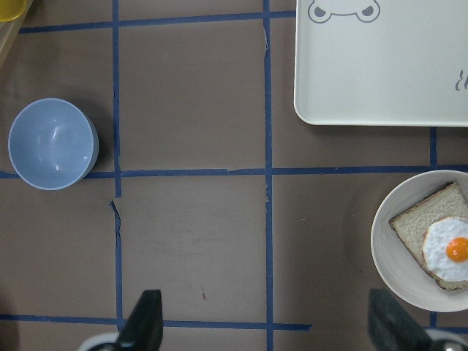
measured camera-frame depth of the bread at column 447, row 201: 47.8 centimetres
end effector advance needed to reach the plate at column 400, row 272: 33.0 centimetres
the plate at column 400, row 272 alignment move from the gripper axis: right by 22.7 centimetres, down by 12.1 centimetres
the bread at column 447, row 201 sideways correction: right by 28.4 centimetres
